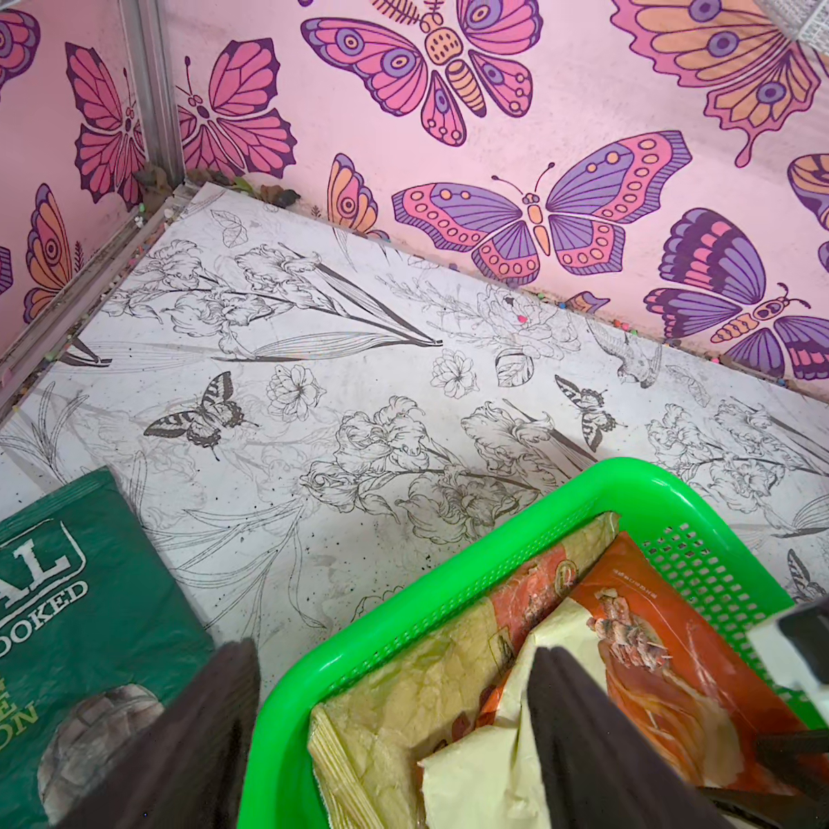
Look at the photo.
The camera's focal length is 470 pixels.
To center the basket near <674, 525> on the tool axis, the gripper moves 21.8 cm right and 15.5 cm down.
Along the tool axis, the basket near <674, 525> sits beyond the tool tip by 22.3 cm.
